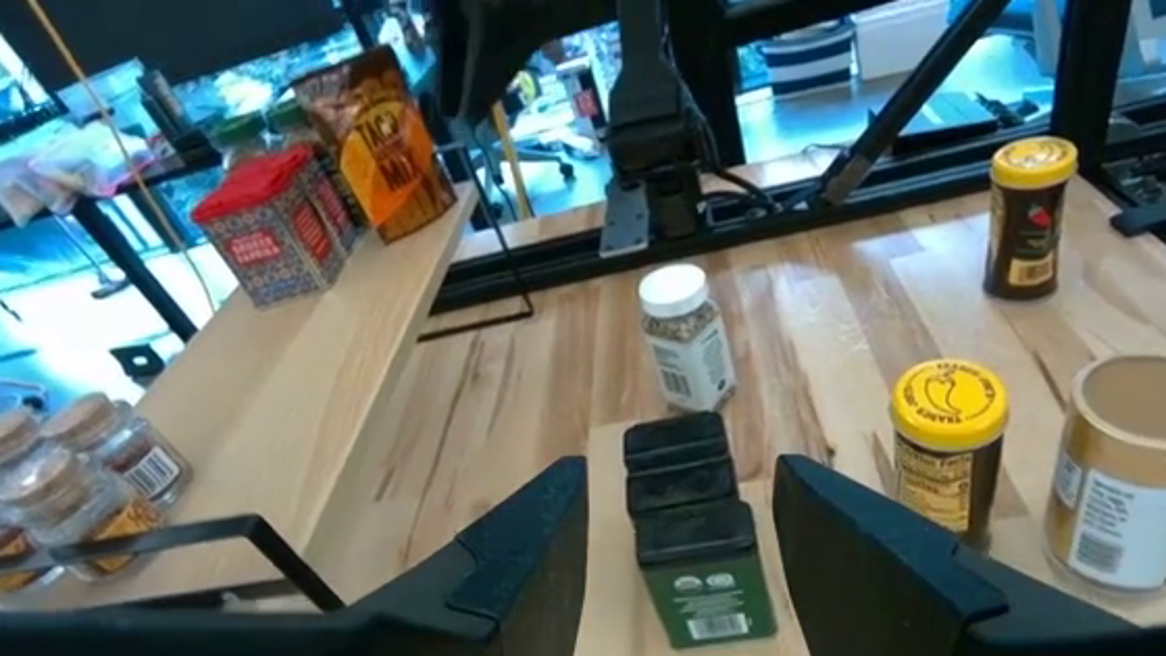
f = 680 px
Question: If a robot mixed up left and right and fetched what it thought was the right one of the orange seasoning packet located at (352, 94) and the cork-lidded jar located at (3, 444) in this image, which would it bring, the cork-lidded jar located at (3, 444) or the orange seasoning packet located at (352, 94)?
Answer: The cork-lidded jar.

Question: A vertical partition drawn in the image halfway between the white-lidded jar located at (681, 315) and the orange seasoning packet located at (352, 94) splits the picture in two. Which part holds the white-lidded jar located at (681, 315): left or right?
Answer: Right.

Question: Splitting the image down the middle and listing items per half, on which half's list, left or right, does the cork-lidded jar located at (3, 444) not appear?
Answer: Right.

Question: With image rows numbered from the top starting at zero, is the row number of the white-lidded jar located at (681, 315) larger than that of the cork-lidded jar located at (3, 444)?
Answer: No.

